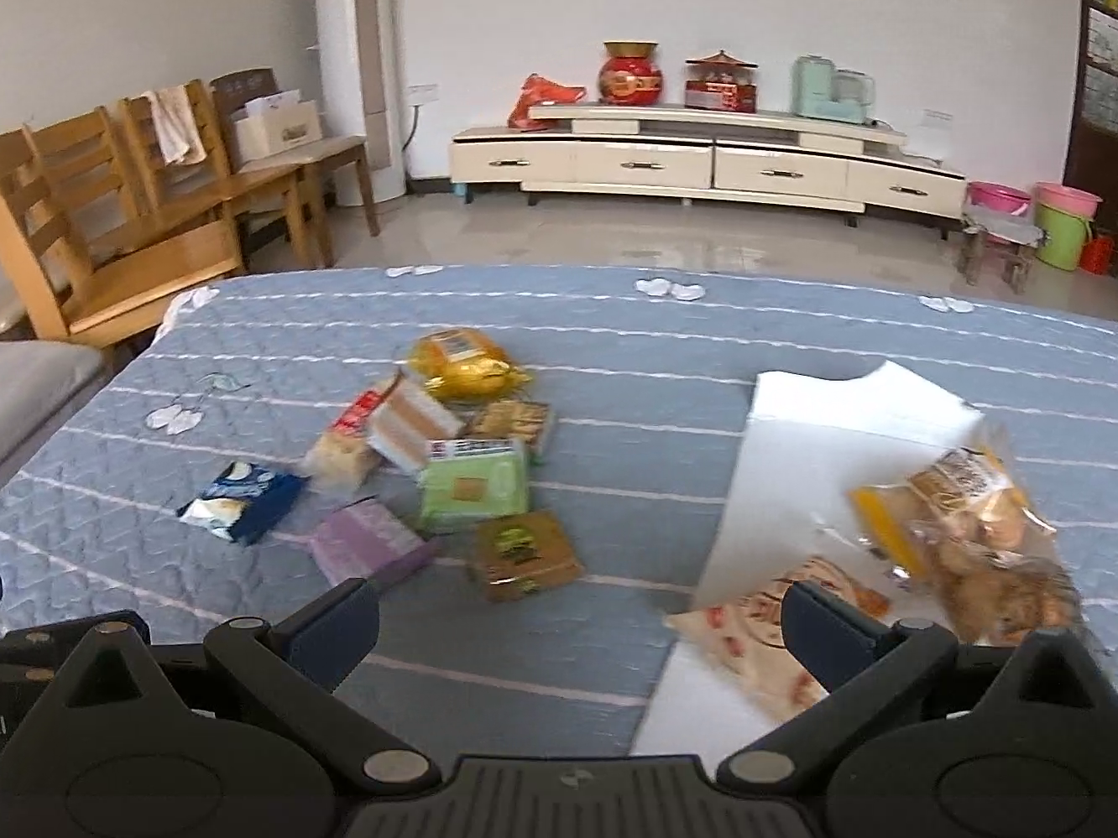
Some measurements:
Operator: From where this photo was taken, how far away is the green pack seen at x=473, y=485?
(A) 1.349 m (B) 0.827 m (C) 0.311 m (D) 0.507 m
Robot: (C) 0.311 m
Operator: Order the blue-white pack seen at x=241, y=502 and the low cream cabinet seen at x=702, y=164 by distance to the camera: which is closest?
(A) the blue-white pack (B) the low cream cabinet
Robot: (A) the blue-white pack
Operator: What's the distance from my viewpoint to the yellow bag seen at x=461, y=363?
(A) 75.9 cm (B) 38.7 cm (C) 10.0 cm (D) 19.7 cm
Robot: (B) 38.7 cm
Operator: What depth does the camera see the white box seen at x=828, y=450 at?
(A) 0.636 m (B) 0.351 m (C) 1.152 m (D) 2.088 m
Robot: (B) 0.351 m
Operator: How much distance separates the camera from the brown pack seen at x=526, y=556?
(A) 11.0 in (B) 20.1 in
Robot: (A) 11.0 in
